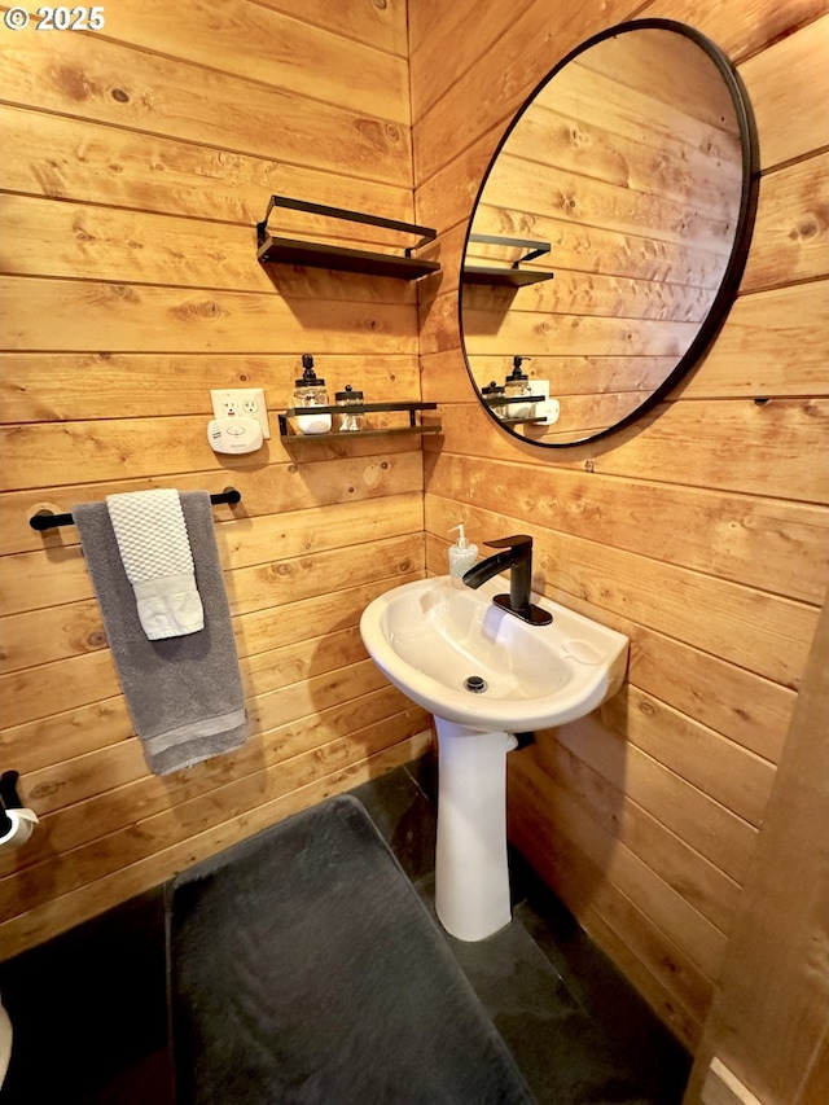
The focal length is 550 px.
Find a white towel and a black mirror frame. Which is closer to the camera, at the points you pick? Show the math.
White towel: pixel (157, 561), depth: about 114.5 cm
Black mirror frame: pixel (737, 245), depth: about 77.7 cm
Compare the depths: 77.7 < 114.5
Closer: black mirror frame
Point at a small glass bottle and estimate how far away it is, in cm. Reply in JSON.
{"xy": [311, 399], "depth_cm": 124.6}
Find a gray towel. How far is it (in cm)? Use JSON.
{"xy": [171, 667], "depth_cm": 123.8}
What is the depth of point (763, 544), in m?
0.824
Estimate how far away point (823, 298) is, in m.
0.728
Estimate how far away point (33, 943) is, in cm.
131.2
